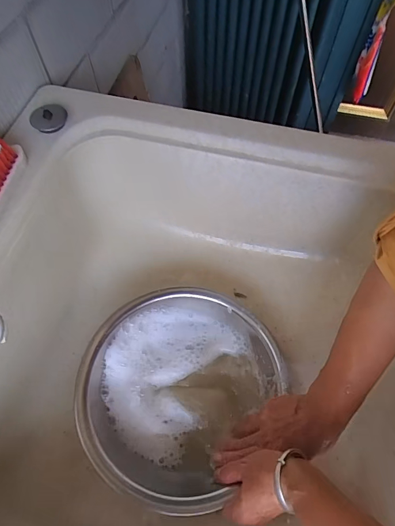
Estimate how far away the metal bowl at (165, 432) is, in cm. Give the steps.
Edges: (223, 296), (120, 492)
Physical size ≈ 29.2 cm
Size in the image = √((223 − 120)² + (492 − 296)²) = 221 px
Focal length ≈ 340 px
Distance from the camera = focal length × physical size ÷ size in the image = 340 × 29.2 ÷ 221 = 44.9 cm
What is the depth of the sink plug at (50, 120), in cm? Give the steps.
Edges: (29, 118), (67, 118)
Physical size ≈ 4.8 cm
Size in the image = 67 − 29 = 38 px
Distance from the camera = focal length × physical size ÷ size in the image = 340 × 4.8 ÷ 38 = 42.9 cm
